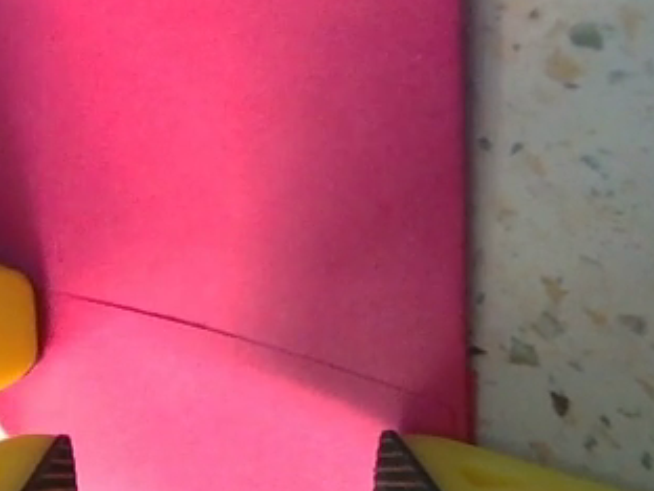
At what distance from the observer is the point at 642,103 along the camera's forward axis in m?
0.072

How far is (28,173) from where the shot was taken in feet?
0.380

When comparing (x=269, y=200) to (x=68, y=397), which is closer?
(x=269, y=200)

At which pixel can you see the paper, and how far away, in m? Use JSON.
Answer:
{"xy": [172, 38], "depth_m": 0.096}

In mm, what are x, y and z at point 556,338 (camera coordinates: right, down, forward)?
(22, 9, 83)

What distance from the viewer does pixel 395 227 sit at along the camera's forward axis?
8.8cm

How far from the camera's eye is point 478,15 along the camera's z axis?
0.259 ft

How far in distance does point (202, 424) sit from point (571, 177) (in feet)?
0.195

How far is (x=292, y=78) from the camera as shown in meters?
0.089

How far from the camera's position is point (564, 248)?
0.263 ft

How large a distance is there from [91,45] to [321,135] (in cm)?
3.6

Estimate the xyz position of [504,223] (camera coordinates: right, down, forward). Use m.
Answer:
(0.017, -0.002, 0.084)

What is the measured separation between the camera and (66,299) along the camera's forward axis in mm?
118

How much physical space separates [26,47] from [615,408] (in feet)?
0.282

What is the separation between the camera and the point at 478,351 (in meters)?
0.090

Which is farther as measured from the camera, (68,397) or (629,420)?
(68,397)

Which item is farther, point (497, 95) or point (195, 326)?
point (195, 326)
